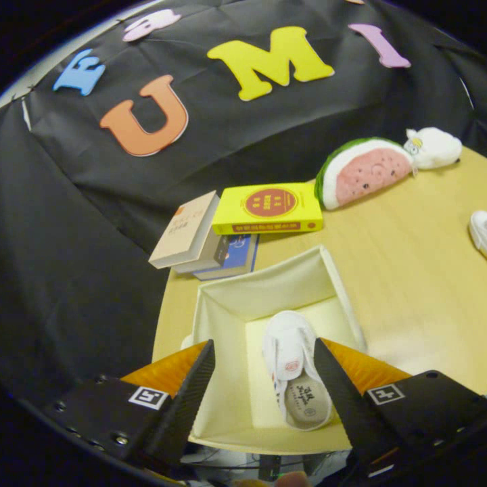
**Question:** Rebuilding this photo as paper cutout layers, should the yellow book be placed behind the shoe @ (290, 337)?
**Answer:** Yes

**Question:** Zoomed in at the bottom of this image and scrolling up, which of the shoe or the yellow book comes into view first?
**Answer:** The shoe

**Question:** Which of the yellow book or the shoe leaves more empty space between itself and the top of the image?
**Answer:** The shoe

